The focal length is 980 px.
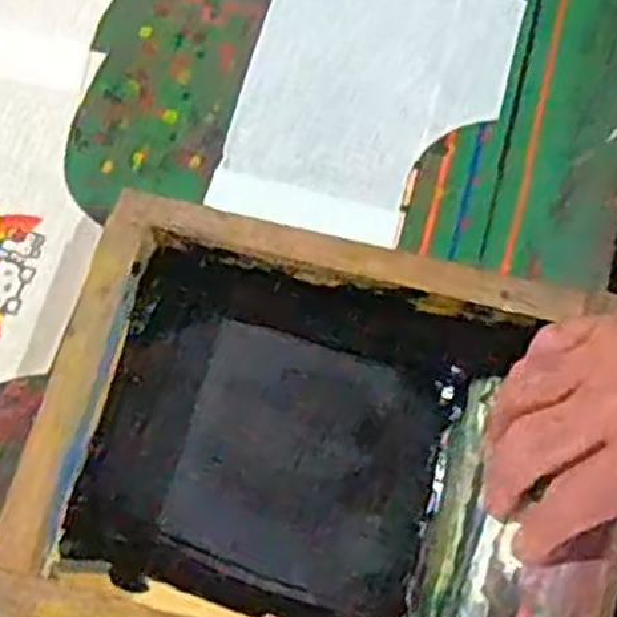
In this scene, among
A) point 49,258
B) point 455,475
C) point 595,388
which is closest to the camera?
point 595,388

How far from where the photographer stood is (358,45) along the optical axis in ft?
1.944

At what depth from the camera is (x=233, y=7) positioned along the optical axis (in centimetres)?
61.2

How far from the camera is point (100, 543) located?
19.63 inches

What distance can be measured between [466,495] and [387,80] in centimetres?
25.1

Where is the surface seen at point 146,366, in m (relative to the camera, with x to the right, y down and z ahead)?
(-0.087, 0.031, 0.533)

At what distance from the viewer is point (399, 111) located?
1.893 feet

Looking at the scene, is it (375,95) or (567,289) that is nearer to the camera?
(567,289)

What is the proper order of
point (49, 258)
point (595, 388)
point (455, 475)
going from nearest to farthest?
point (595, 388) < point (455, 475) < point (49, 258)

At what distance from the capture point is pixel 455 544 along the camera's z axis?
1.549 feet

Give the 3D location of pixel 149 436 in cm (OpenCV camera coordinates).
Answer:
(-8.4, 6.8, 52.4)

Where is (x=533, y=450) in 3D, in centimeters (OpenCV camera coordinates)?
(9.7, 6.1, 42.2)

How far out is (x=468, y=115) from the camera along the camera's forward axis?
580 mm

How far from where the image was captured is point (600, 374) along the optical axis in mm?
402

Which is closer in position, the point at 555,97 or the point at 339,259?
the point at 339,259

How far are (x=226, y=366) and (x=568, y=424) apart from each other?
7.86 inches

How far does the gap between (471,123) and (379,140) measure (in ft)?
0.183

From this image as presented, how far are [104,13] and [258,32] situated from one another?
9.6cm

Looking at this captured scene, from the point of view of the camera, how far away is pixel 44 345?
0.540 metres

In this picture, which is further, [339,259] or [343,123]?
[343,123]

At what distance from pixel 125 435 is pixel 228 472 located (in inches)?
2.27

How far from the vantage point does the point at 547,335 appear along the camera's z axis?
1.438 ft

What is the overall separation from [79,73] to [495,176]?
255 mm
